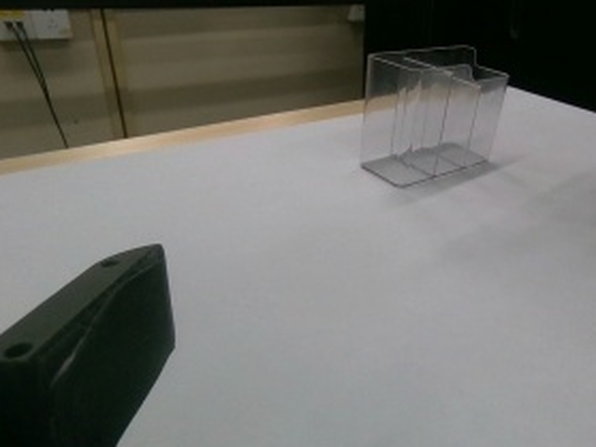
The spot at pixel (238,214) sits 35 centimeters from the camera.
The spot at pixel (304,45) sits 170 centimeters from the camera.
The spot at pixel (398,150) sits 39 centimeters from the camera.
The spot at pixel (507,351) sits 23 centimeters from the camera.
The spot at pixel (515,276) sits 29 centimeters from the camera.
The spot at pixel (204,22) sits 148 centimeters from the camera.
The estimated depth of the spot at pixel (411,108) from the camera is 36 centimeters.
